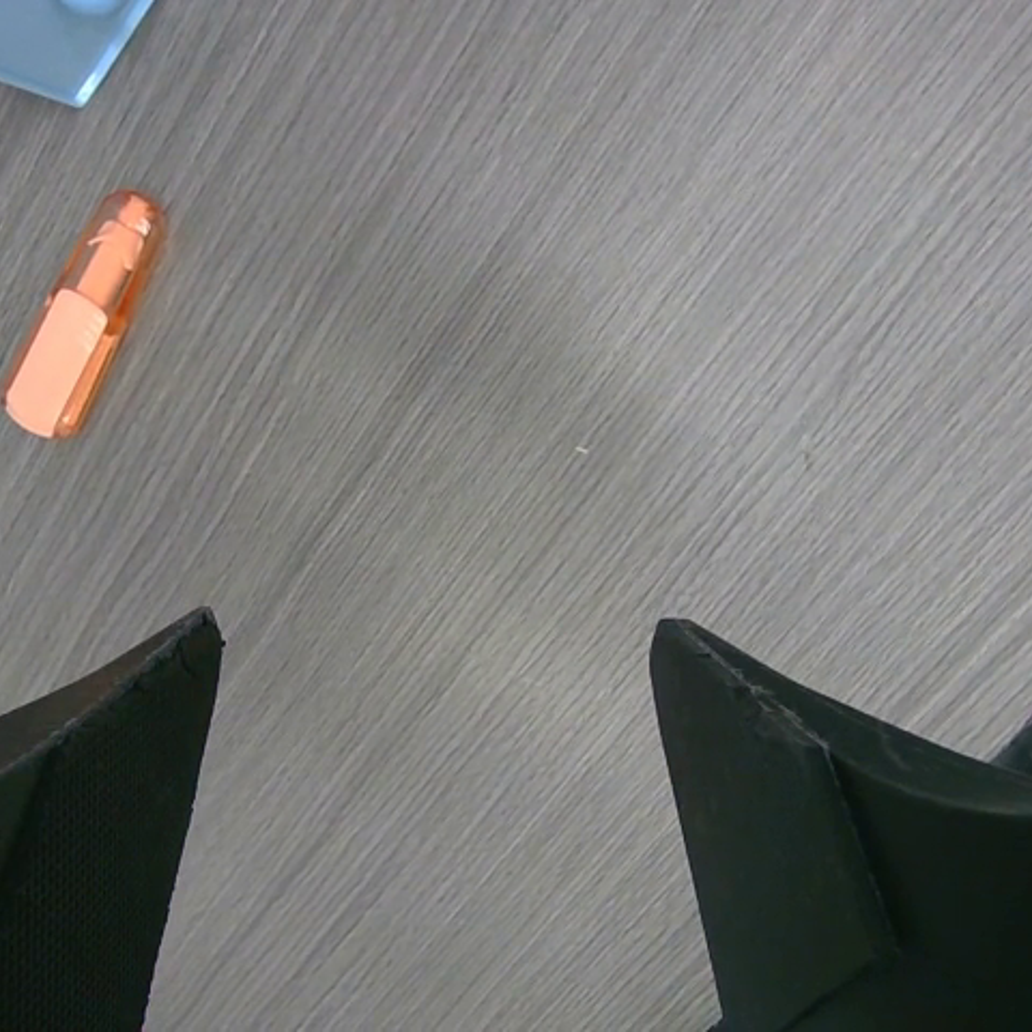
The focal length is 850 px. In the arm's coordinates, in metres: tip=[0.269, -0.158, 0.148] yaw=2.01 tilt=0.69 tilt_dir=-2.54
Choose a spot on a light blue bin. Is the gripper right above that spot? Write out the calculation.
Light blue bin: at (52, 48)
Where the gripper would land: (501, 497)
Offset right in the picture ≈ -0.122 m
Offset up in the picture ≈ 0.130 m
Picture right, in the arm's axes = (cos(yaw), sin(yaw)) = (cos(2.01), sin(2.01)) = (-0.425, 0.905)
Picture up, in the arm's axes = (-sin(yaw), cos(yaw)) = (-0.905, -0.425)
Move = offset right × picture right + offset up × picture up = -0.122 × (-0.425, 0.905) + 0.130 × (-0.905, -0.425) = (-0.066, -0.166) m
Target = tip + move = (0.269, -0.158) + (-0.066, -0.166) = (0.203, -0.324) m
Distance to move = √((-0.066)² + (-0.166)²) = 0.179 m
Lined up (within 0.02 m)? 0.179 ≥ 0.02, so no
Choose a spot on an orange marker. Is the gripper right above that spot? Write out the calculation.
Orange marker: at (52, 388)
Where the gripper would land: (501, 497)
Offset right in the picture ≈ -0.146 m
Offset up in the picture ≈ 0.037 m
Picture right, in the arm's axes = (cos(yaw), sin(yaw)) = (cos(2.01), sin(2.01)) = (-0.425, 0.905)
Picture up, in the arm's axes = (-sin(yaw), cos(yaw)) = (-0.905, -0.425)
Move = offset right × picture right + offset up × picture up = -0.146 × (-0.425, 0.905) + 0.037 × (-0.905, -0.425) = (0.029, -0.148) m
Target = tip + move = (0.269, -0.158) + (0.029, -0.148) = (0.298, -0.306) m
Distance to move = √(0.029² + (-0.148)²) = 0.151 m
Lined up (within 0.02 m)? 0.151 ≥ 0.02, so no
